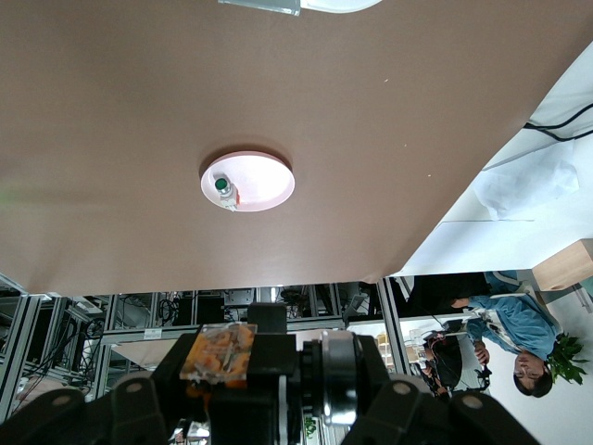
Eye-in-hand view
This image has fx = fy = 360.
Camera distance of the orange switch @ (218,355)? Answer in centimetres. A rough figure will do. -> 13cm.
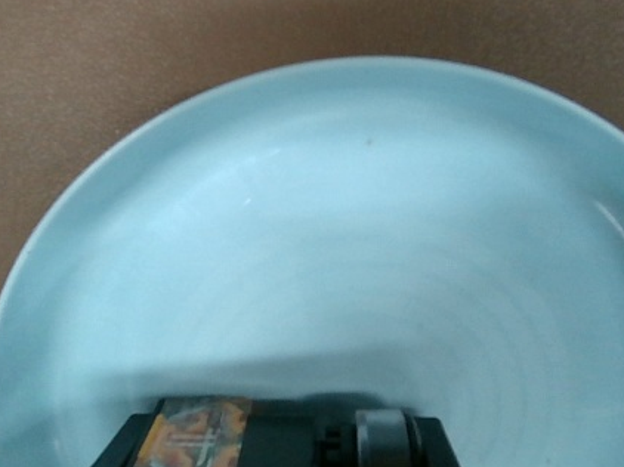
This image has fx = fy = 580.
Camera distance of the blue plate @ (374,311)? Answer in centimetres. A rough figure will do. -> 14cm.
